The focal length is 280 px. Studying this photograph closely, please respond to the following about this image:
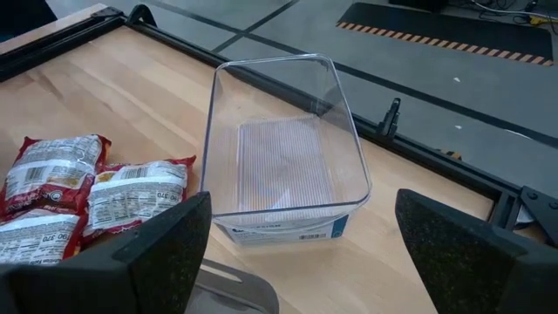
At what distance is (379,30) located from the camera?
89.01 inches

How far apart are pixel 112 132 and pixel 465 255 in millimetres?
510

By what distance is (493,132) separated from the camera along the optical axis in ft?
4.92

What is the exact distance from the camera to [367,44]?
7.054 ft

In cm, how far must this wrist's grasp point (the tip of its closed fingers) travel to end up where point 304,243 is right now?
22.7

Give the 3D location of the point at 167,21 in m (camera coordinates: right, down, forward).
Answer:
(-1.059, -1.295, 2.691)

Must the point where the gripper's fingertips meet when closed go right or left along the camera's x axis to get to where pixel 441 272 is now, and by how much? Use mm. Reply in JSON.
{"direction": "right", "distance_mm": 37}

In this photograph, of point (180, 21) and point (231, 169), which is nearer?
point (231, 169)

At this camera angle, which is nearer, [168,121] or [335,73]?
[335,73]

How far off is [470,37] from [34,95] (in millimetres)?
2572

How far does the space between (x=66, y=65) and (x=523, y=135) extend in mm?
1948

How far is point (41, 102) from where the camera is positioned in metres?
0.53

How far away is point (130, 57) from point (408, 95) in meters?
1.61

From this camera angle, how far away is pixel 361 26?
2.33m

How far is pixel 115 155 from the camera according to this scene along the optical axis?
0.43 metres

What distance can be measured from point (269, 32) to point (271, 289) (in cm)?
246.7

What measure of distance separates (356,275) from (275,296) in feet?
0.37

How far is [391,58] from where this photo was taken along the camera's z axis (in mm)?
2006

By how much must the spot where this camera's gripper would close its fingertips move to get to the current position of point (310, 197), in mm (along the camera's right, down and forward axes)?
(30, 33, 248)

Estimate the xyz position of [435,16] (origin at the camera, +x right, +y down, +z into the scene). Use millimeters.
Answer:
(1305, -1167, 2330)

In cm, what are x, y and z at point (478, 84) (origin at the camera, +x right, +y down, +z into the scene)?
(125.0, -45.3, 175.4)

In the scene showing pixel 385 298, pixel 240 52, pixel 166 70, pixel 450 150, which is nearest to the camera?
pixel 385 298

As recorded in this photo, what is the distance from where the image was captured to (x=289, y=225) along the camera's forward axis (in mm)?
261

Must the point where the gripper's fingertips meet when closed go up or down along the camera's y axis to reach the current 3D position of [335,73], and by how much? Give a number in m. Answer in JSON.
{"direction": "up", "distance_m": 0.121}

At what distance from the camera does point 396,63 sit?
1971mm

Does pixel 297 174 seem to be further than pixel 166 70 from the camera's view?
No

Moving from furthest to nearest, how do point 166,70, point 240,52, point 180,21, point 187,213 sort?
1. point 180,21
2. point 240,52
3. point 166,70
4. point 187,213
